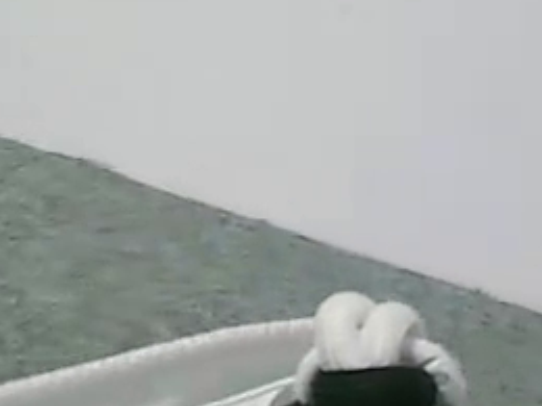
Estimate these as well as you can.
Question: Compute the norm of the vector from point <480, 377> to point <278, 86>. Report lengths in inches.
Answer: approx 7.4 in

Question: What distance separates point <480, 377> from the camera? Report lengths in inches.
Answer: Its depth is about 16.4 in.

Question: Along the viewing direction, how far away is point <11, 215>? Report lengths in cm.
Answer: I'd say 50.0 cm.

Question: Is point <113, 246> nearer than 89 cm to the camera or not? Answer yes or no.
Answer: yes

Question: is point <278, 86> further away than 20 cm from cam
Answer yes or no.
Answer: yes

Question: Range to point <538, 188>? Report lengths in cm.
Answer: Its depth is about 46.0 cm.

